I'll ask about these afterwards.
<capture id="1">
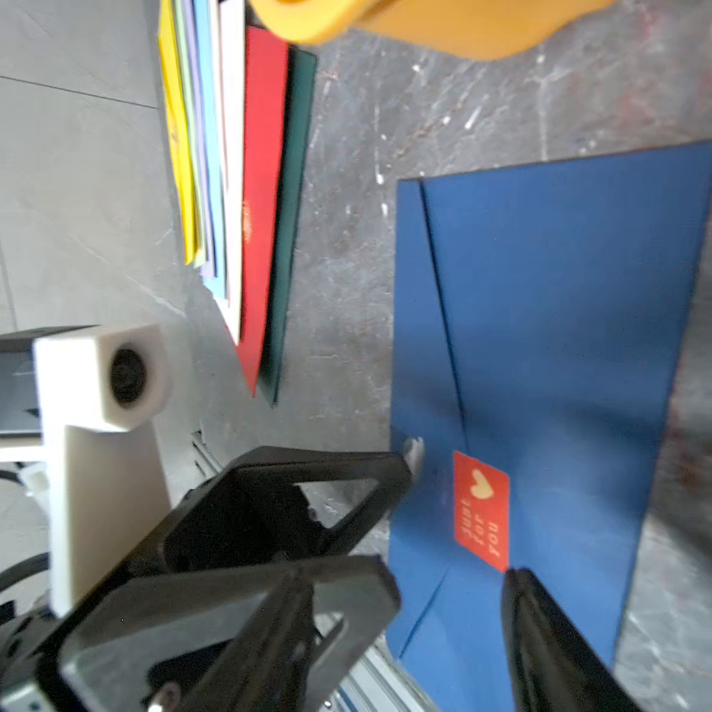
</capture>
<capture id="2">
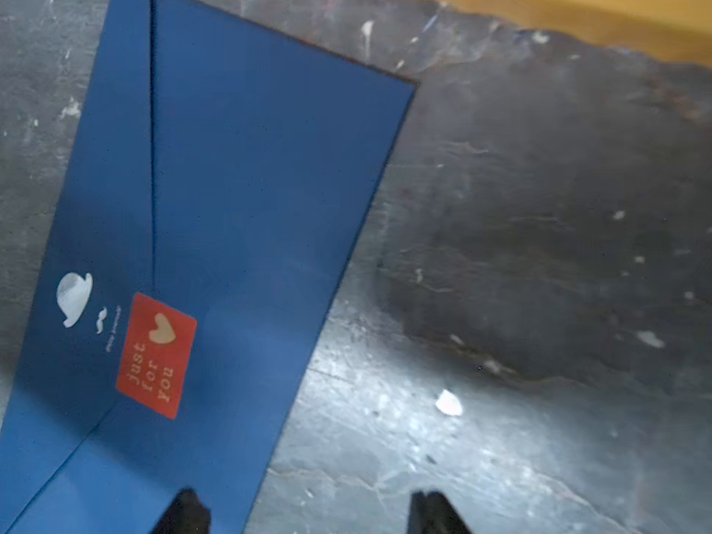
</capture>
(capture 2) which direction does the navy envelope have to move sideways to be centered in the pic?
Right.
